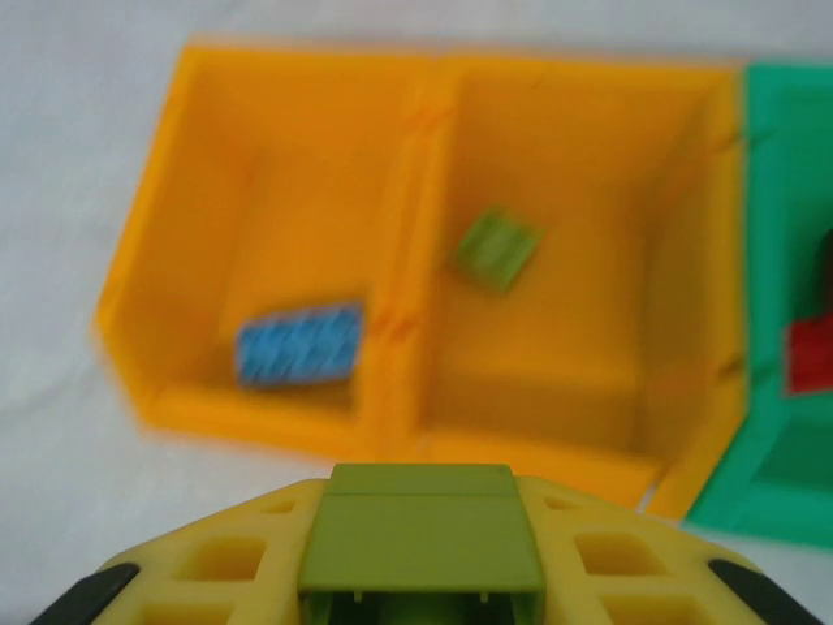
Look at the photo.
From the image, the width of the green lego @ column 496, row 248 is estimated at 3 centimeters.
The depth of the lime lego @ column 417, row 534 is 6 centimeters.
Looking through the camera, the green lego @ column 496, row 248 is about 25 centimeters away.
